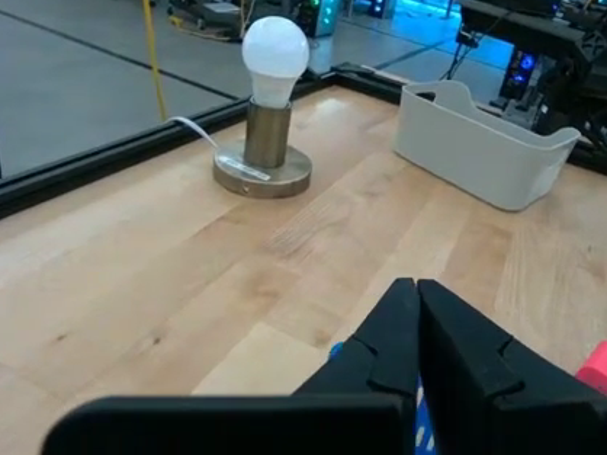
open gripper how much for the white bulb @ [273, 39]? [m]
0.054 m

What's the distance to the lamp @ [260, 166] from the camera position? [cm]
45.9 cm

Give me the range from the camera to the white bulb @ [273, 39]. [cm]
39.9 cm

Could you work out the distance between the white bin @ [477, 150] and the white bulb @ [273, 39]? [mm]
246 mm

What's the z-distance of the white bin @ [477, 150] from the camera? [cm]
52.0 cm

